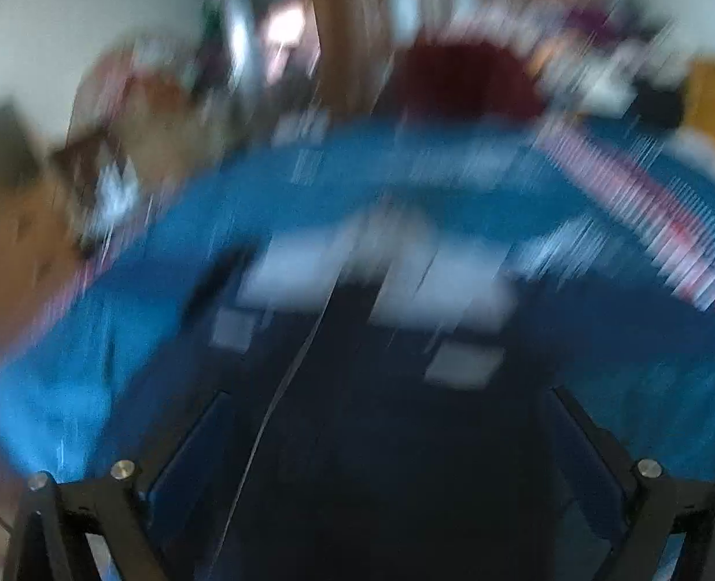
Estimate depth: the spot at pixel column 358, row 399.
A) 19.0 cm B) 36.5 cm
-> B)
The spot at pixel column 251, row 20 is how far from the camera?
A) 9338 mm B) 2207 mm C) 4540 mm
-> B)
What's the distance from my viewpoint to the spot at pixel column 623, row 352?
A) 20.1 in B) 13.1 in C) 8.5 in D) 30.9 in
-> B)
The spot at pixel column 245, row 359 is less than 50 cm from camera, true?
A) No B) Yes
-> B)
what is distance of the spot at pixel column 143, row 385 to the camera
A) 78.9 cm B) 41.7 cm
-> B)
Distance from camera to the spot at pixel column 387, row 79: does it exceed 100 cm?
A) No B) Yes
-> B)
